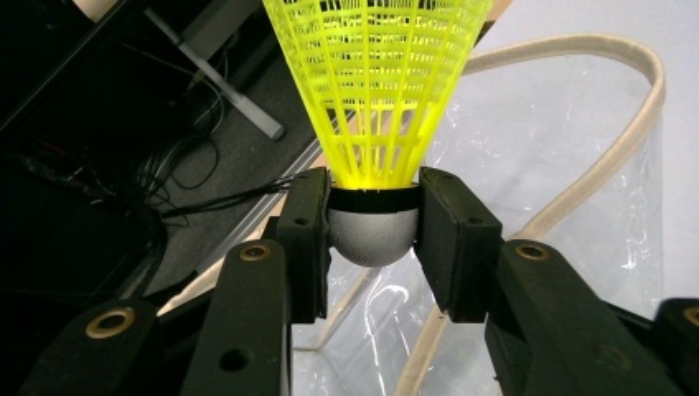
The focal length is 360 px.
Input: Who is nearer to the camera, point [681, 152] or point [391, 37]?
Output: point [391, 37]
Input: Depth to point [317, 378], please. Report lengths in m.
Output: 0.349 m
Input: Give me the depth of point [165, 190]. Report lengths in m.
Output: 1.636 m
Input: Check whether the distance from the camera to point [597, 86] exceeds 0.28 m.
Output: yep
Input: Give me the range from the camera to point [271, 165]. Report lengths in m.
Output: 1.427 m
Input: What is the depth value of point [211, 238]? Report lengths in m.
Output: 1.400 m
Input: What is the true 3D distance from point [165, 190] to point [681, 152]? Report lengths in m.
Output: 1.746 m
